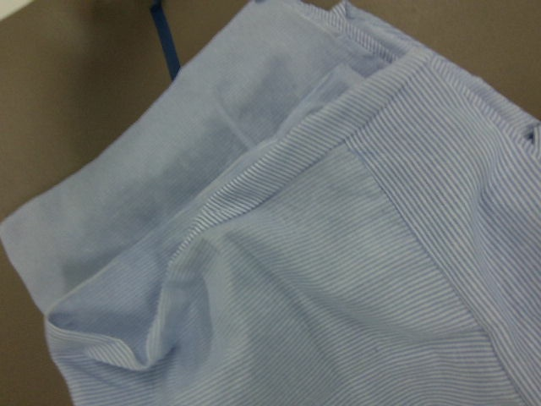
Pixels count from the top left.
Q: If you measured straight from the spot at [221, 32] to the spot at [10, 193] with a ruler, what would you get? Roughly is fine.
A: 22 cm.
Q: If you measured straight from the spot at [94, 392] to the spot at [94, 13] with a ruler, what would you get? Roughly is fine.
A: 28 cm.
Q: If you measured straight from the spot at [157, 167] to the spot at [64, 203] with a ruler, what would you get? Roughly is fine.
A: 8 cm.
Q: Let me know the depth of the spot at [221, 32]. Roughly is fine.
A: 28 cm.
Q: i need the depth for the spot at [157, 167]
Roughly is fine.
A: 29 cm.
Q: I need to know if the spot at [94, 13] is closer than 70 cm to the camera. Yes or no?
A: Yes.
